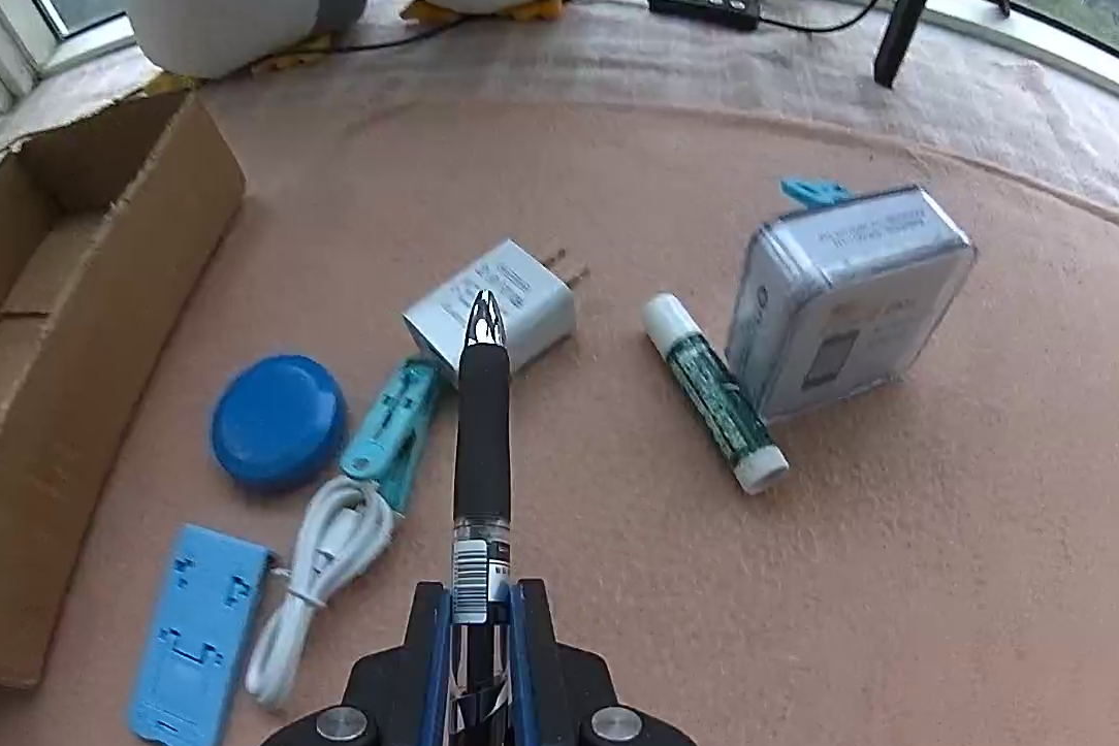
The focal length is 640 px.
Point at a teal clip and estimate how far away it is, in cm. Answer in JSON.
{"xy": [385, 452], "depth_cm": 18.5}
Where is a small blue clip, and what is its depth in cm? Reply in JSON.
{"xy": [810, 187], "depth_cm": 20.1}
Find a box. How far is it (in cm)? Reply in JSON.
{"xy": [844, 289], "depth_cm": 13.6}
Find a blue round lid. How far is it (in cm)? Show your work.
Location: (277, 420)
Edges: (228, 473), (328, 372)
Size in the image = √((328 - 228)² + (473 - 372)²) = 142 px
True size ≈ 4.9 cm
Depth = focal length · true size / size in the image = 640 · 4.9 / 142 = 22.1 cm
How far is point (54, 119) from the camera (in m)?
0.437
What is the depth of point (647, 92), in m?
0.283
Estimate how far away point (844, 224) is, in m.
0.140
